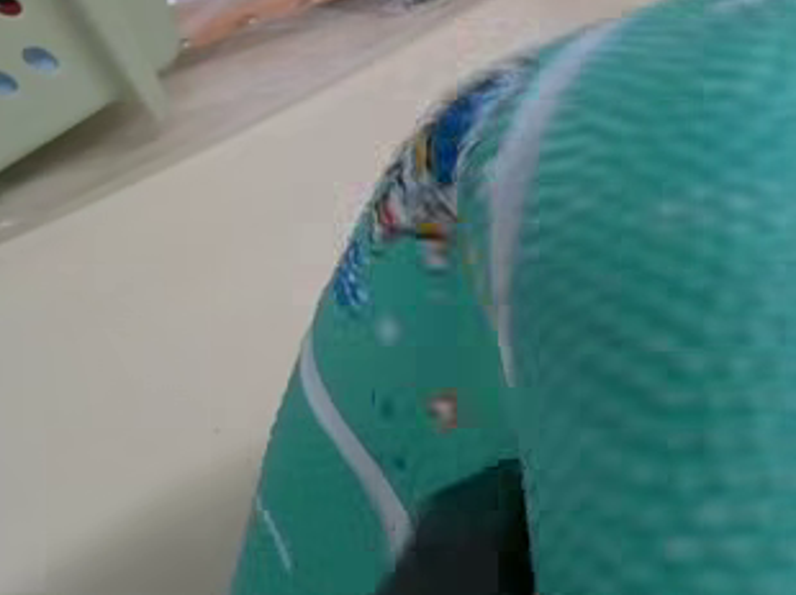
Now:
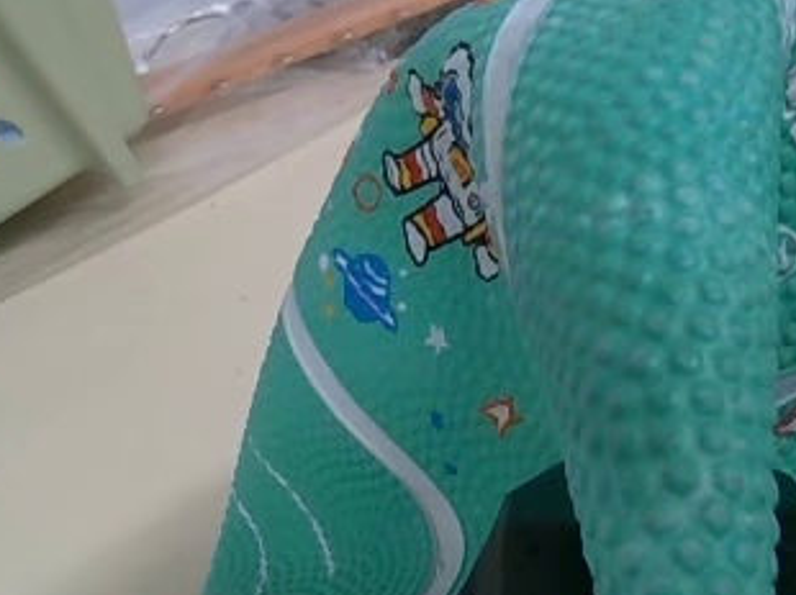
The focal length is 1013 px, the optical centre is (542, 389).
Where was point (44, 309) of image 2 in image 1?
[77, 239]
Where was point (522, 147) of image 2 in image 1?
moved
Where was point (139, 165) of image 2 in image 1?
[170, 98]
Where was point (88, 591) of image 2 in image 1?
[133, 518]
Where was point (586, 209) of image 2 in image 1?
moved
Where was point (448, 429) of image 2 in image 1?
moved
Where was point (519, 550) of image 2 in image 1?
on the gripper
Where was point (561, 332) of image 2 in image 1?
moved
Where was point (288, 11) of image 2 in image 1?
out of view
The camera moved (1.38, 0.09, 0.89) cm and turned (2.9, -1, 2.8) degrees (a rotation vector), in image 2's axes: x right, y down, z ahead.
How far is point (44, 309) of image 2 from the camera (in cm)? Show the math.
Match in image 1: (77, 239)
Lens distortion: small
Corrected for the turn = (77, 239) rotated by (-2.9, 1, -2.8) degrees = (95, 314)
Disparity in x = 95 - 44 = 51 px
Pixels from centre = 95 - 542 = -447 px
Depth = (focal length * move right - pixels from centre * move ahead) / disparity = (1013 * 1.38 - (-447) * 0.89) / 51 = (1397.94 - (-397.83)) / 51 = 1795.77 / 51 = 35.2 cm
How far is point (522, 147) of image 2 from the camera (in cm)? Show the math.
Match in image 1: it moved, so can't triangulate
Estimated depth ~ 7.2 cm
